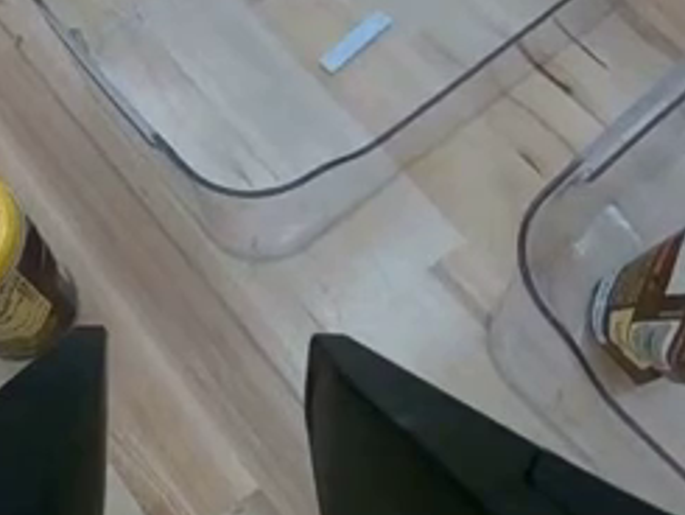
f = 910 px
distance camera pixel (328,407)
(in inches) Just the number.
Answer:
3.8
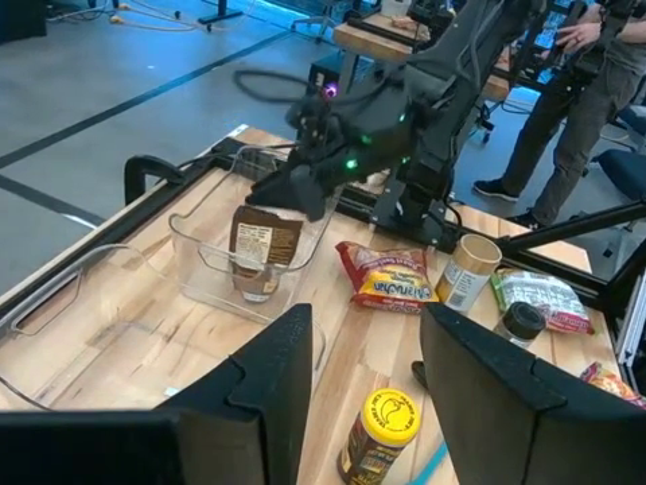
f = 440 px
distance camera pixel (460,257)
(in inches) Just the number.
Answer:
23.2
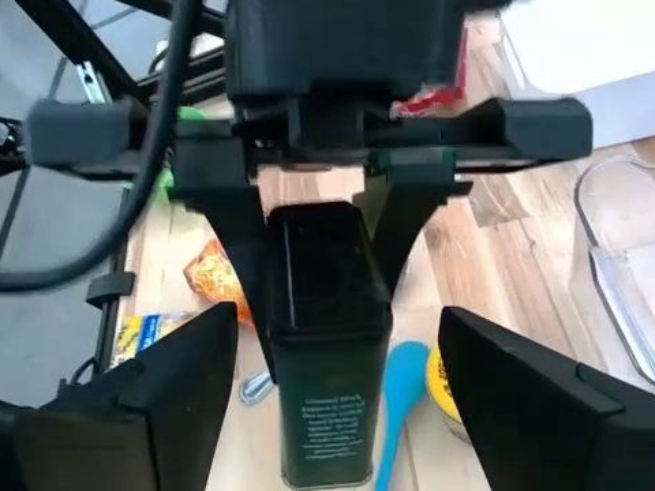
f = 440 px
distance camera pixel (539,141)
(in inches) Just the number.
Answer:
5.6
